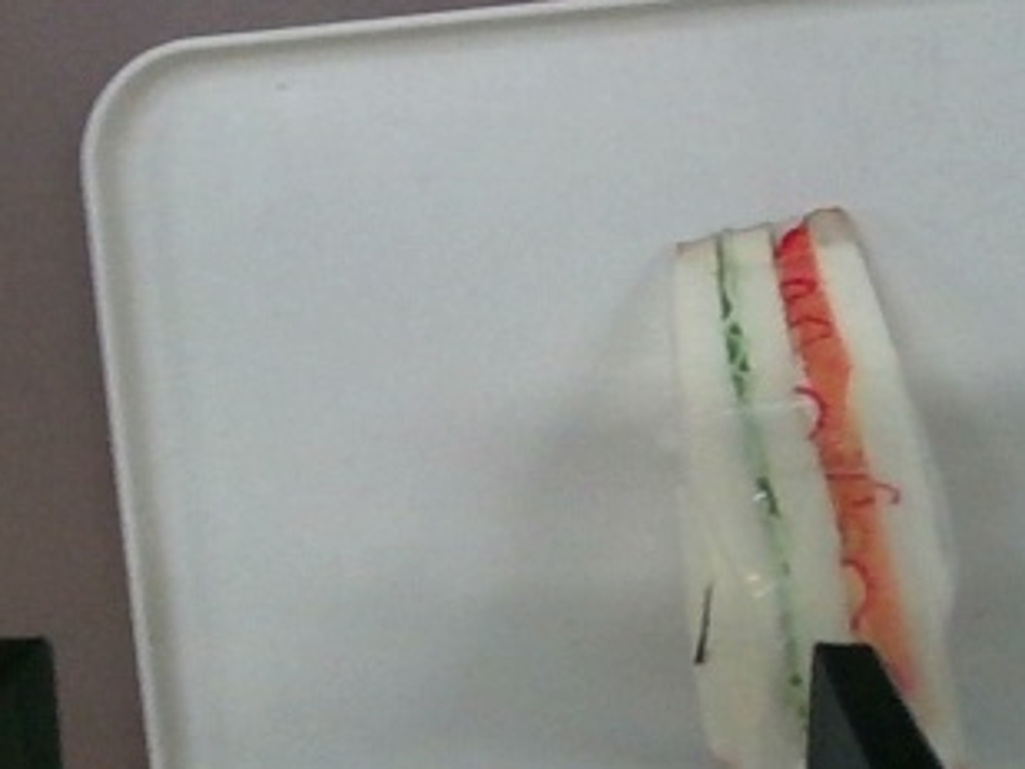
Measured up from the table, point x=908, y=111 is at zero millimetres.
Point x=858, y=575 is seventy-two millimetres above the table.
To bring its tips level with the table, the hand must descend one hundred ninety-three millimetres.
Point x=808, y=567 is sixty-nine millimetres above the table.
